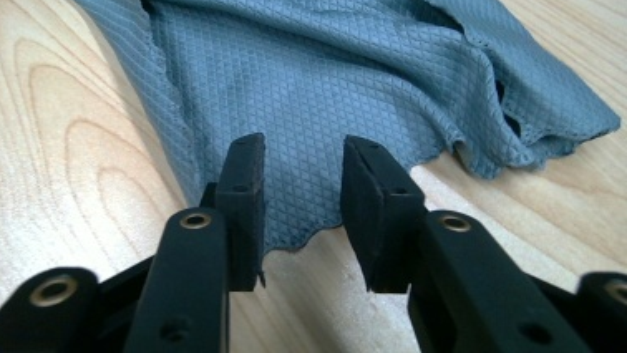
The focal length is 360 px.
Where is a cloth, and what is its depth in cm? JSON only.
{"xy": [322, 47], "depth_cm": 12.6}
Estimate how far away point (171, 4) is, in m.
0.143
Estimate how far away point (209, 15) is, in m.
0.138
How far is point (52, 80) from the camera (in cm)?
12.7
